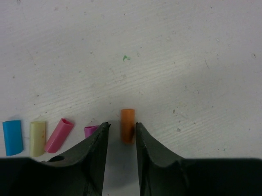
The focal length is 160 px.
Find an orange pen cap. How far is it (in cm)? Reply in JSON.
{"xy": [128, 125], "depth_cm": 14.7}
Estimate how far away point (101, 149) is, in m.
0.106
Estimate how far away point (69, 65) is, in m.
0.150
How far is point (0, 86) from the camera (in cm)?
14.6
